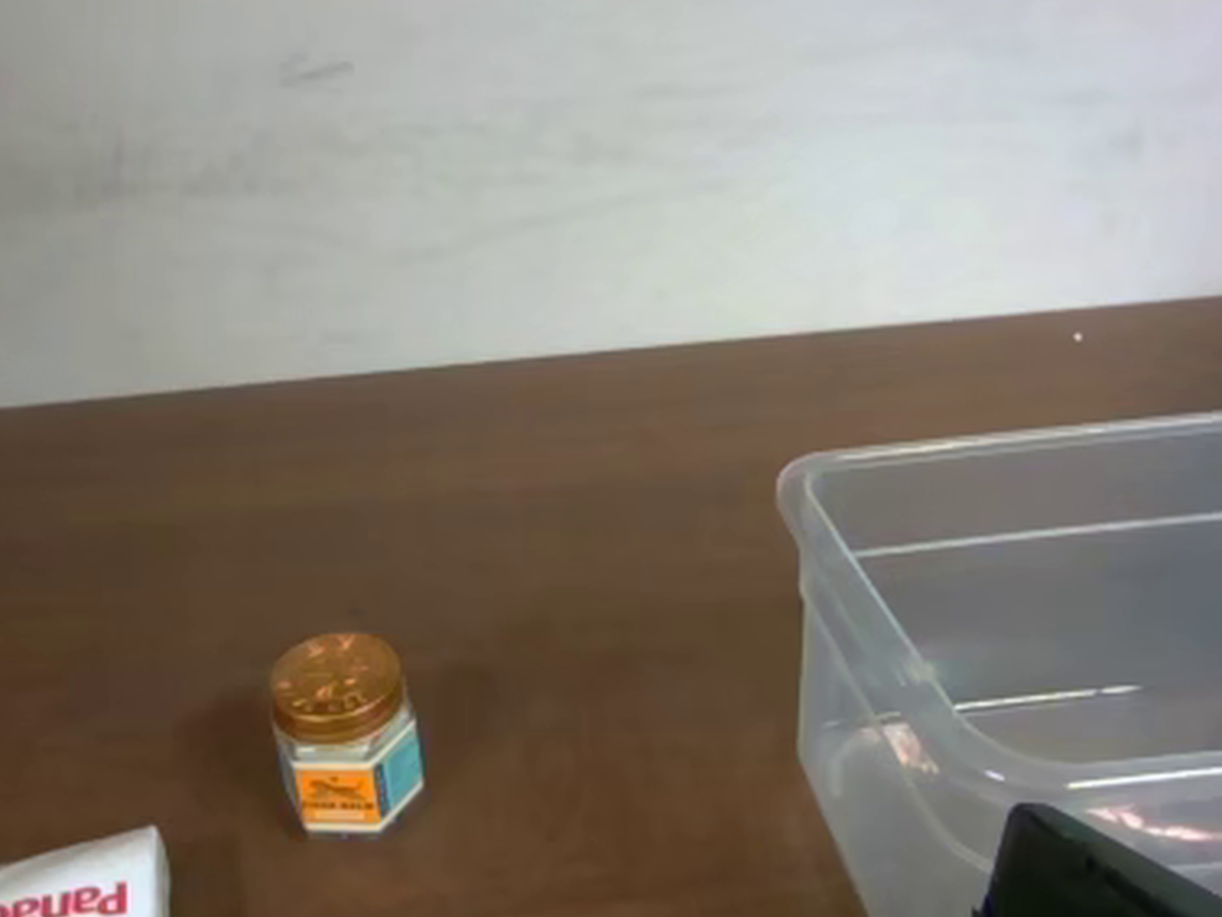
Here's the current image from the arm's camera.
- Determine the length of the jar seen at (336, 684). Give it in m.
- 0.059 meters
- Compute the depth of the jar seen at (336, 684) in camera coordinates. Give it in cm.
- 29.8 centimeters
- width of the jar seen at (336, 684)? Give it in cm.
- 3.8 centimeters
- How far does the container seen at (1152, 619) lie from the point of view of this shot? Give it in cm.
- 32.4 centimeters
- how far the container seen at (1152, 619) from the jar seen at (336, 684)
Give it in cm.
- 25.0 centimeters
